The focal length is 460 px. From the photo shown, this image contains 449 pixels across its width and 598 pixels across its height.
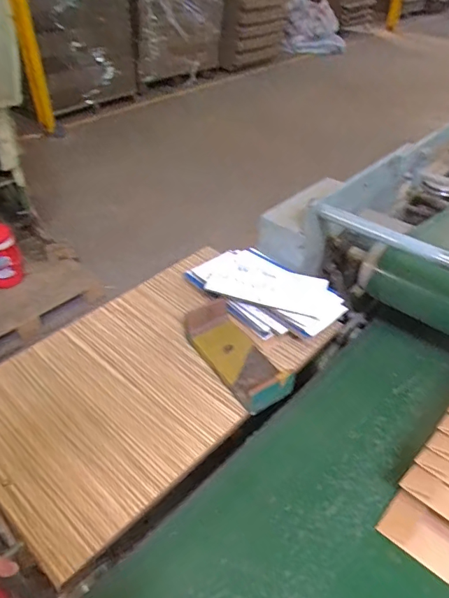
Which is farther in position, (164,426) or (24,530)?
(164,426)

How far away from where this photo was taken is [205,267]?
111.3 cm

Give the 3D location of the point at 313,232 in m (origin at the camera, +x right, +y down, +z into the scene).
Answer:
(0.196, -0.145, 1.015)

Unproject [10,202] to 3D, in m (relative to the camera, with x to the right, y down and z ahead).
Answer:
(-1.014, -0.455, 2.181)

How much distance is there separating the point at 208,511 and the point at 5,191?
187.2cm

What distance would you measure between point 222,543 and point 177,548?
6.8cm

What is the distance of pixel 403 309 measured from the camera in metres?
1.027

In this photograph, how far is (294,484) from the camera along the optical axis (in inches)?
31.06

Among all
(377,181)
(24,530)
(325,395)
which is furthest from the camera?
(377,181)

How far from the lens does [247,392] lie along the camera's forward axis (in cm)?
83.2

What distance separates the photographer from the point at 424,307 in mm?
993

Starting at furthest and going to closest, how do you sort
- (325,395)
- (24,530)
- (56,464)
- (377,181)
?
(377,181), (325,395), (56,464), (24,530)

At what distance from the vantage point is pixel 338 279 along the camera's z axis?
1.113 m

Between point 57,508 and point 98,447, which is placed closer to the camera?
point 57,508

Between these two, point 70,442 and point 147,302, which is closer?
point 70,442

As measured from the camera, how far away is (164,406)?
34.05 inches

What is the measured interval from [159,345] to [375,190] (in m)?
0.650

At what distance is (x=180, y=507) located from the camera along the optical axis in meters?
0.743

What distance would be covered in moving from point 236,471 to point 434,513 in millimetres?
318

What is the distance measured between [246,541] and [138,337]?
1.464ft

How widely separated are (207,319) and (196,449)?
0.271m

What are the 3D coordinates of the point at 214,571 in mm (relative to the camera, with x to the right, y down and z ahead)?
(-15, 398, 672)

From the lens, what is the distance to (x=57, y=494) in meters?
0.730
